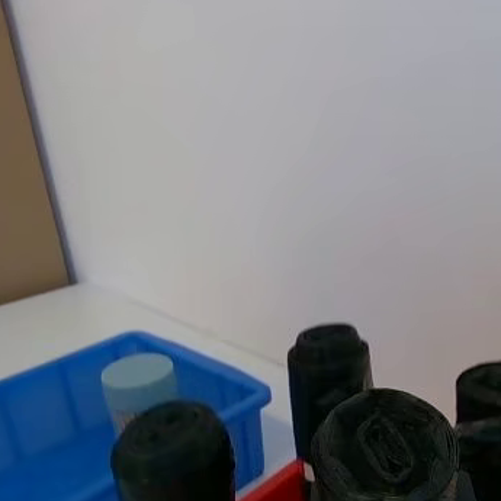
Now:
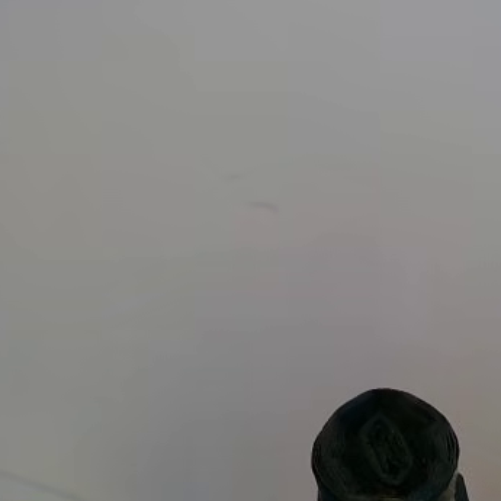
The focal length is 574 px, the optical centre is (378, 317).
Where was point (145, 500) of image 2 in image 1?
[276, 337]
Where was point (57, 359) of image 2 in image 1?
[185, 182]
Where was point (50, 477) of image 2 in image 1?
[185, 310]
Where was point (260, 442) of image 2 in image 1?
[401, 272]
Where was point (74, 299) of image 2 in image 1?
[199, 110]
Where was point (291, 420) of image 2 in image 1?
[439, 244]
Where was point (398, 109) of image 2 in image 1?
out of view
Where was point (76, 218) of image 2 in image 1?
[195, 6]
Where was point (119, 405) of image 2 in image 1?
[248, 232]
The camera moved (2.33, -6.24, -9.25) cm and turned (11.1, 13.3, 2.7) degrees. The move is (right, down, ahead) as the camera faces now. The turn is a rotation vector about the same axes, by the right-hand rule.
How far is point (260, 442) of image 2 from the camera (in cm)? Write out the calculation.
Same point in image 1: (401, 272)
Lens distortion: small
With the camera's turn undone = (401, 272) rotated by (-11.1, -13.3, -2.7) degrees = (266, 386)
Disparity in y = 386 - 442 = -56 px
Pixels from centre = 386 - 317 = 69 px
Depth = (focal length × move down - pixels from centre × move ahead) / disparity = (574 × (-6.24) - 69 × (-9.25)) / (-56) = (-3581.76 - (-638.25)) / (-56) = -2943.51 / (-56) = 52.6 cm
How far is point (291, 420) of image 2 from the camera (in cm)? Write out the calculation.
Same point in image 1: (439, 244)
Lens distortion: small
With the camera's turn undone = (439, 244) rotated by (-11.1, -13.3, -2.7) degrees = (304, 356)
Disparity in y = 356 - 420 = -64 px
Pixels from centre = 356 - 317 = 39 px
Depth = (focal length × move down - pixels from centre × move ahead) / disparity = (574 × (-6.24) - 39 × (-9.25)) / (-64) = (-3581.76 - (-360.75)) / (-64) = -3221.01 / (-64) = 50.3 cm
